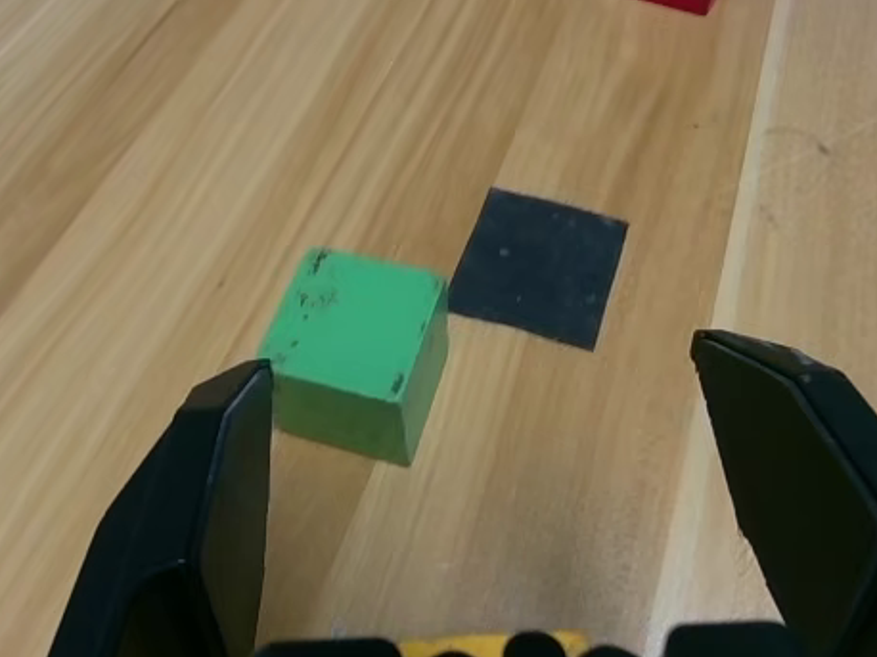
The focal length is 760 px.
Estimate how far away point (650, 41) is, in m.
0.307
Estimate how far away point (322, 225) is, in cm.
26.4
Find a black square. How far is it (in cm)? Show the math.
Location: (539, 261)
Edges: (467, 247), (611, 286)
Size in the image = √((611 - 467)² + (286 - 247)²) = 149 px
Actual size ≈ 4.8 cm
Distance from the camera = focal length · actual size / size in the image = 760 · 4.8 / 149 = 24.5 cm
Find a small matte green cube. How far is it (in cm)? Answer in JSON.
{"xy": [357, 341], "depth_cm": 18.9}
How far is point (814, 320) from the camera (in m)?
0.233
